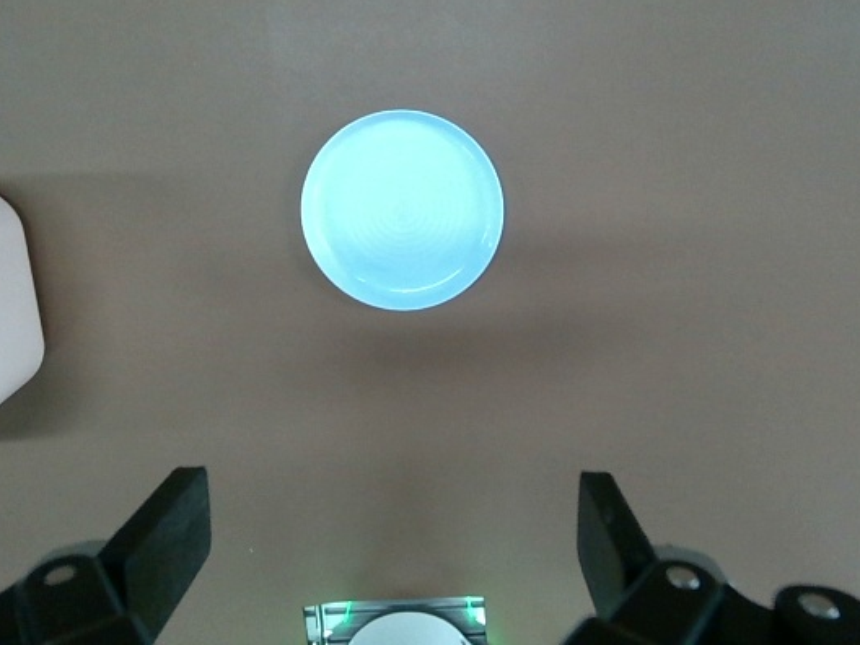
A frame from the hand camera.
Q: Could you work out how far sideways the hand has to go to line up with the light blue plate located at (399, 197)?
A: left by 0.024 m
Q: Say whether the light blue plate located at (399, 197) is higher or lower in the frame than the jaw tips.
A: higher
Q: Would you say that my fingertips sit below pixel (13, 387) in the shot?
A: yes
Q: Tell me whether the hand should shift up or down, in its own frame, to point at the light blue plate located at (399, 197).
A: up
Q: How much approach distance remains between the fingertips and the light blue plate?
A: 0.431 m
